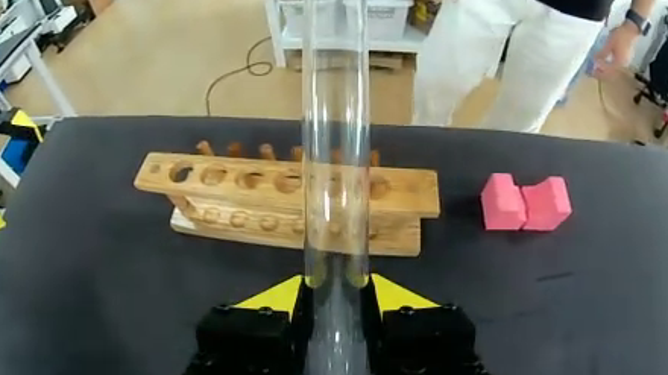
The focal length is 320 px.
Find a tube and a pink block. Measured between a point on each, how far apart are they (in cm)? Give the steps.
Tube: at (337, 301), depth ≈ 10.1 cm
Pink block: at (545, 199), depth ≈ 26.7 cm
Offset in the image plane ≈ 19.6 cm
Depth offset = 26.7 - 10.1 = 16.6 cm
Distance = sqrt(offset in the image plane^2 + depth offset^2) = sqrt(19.6^2 + 16.6^2) = 25.7 cm
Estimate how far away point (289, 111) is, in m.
1.48
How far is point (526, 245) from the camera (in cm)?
27.5
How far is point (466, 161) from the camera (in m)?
0.34
